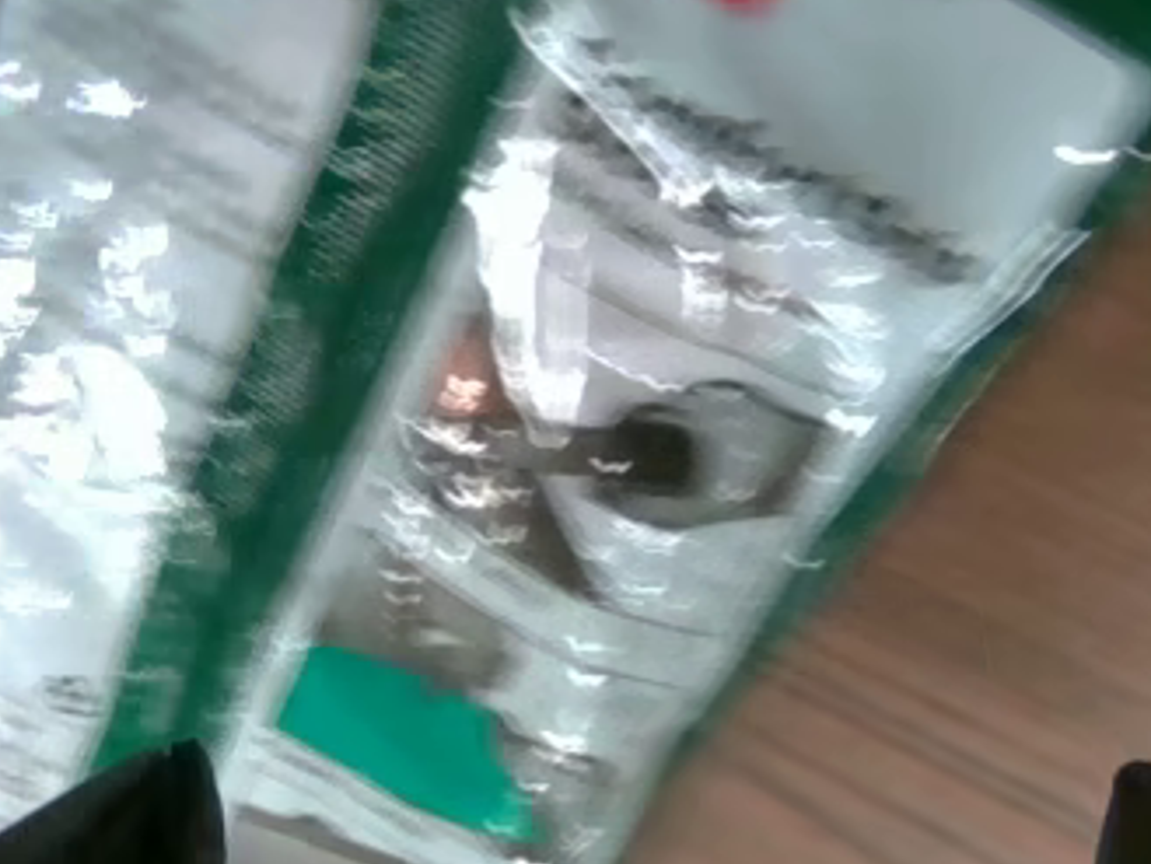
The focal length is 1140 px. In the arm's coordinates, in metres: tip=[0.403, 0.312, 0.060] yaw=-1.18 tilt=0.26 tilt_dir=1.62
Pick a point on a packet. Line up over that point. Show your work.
Packet: at (578, 124)
Where the gripper would land: (758, 494)
Error right in the picture ≈ -0.025 m
Error up in the picture ≈ 0.050 m
Picture right, in the arm's axes = (cos(yaw), sin(yaw)) = (cos(-1.18), sin(-1.18)) = (0.381, -0.925)
Picture up, in the arm's axes = (-sin(yaw), cos(yaw)) = (0.925, 0.381)
Move = error right × picture right + error up × picture up = -0.025 × (0.381, -0.925) + 0.050 × (0.925, 0.381) = (0.037, 0.042) m
New position = tip + move = (0.403, 0.312) + (0.037, 0.042) = (0.440, 0.354) m
Distance to move = √(0.037² + 0.042²) = 0.056 m
Lined up before moving (within 0.02 m)? 0.056 ≥ 0.02, so no
